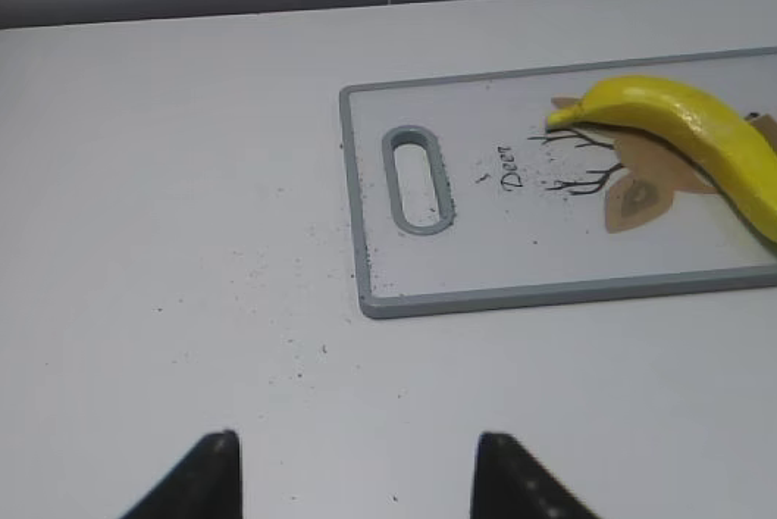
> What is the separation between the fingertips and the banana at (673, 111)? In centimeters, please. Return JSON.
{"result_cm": 44.0}
